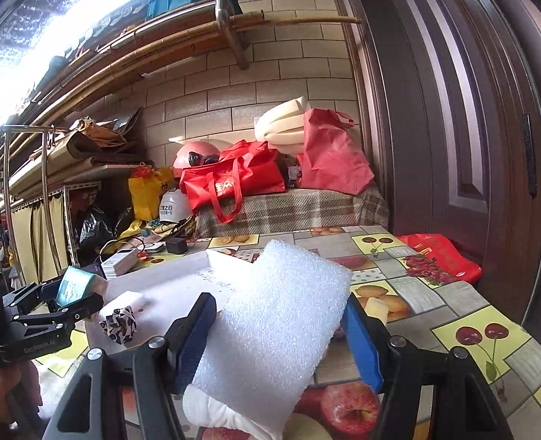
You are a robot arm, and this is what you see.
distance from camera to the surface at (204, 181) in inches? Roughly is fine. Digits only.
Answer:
34
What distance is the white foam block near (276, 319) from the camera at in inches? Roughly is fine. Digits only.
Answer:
4
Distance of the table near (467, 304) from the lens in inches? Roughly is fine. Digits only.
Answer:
9
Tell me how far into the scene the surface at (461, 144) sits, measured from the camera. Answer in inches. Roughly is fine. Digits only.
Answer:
20
